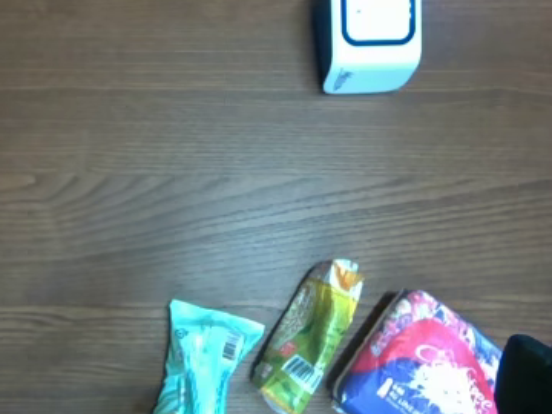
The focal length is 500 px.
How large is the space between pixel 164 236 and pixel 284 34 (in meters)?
0.251

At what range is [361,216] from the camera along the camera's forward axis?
1.675 ft

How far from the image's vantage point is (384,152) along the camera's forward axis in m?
0.528

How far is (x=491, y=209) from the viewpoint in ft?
1.767

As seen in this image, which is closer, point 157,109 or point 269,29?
point 157,109

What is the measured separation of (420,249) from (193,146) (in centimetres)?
24.9

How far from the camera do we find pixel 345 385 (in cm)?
43.3

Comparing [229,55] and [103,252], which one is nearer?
[103,252]

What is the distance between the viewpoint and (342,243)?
50.2cm

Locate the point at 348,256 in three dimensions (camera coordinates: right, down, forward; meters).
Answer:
(0.070, 0.048, 0.500)

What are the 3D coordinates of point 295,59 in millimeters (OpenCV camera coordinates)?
(19, -158, 530)

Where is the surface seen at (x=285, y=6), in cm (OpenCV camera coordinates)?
(1.0, -21.9, 54.0)

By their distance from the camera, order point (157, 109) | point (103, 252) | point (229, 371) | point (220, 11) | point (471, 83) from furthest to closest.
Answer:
point (471, 83) → point (220, 11) → point (157, 109) → point (103, 252) → point (229, 371)

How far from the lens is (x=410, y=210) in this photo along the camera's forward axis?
521 mm

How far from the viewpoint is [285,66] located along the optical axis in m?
0.526

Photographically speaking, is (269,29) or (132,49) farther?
(269,29)

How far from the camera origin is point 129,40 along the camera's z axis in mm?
499

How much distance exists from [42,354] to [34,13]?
34.1 cm

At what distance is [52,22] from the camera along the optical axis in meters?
0.488

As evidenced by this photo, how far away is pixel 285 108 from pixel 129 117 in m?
0.160

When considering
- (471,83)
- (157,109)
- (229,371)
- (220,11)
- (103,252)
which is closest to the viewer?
(229,371)

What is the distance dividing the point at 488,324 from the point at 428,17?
13.16 inches
